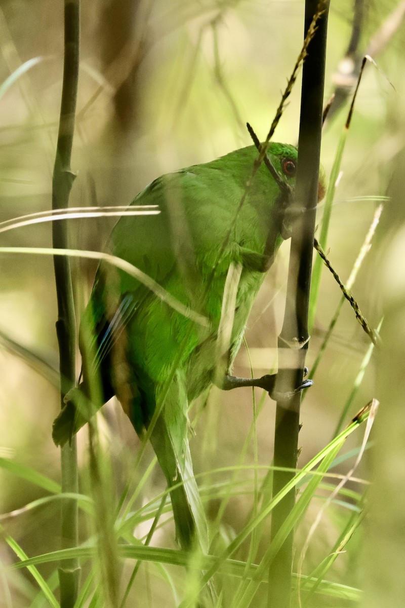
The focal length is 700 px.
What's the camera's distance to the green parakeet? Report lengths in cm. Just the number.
37.7
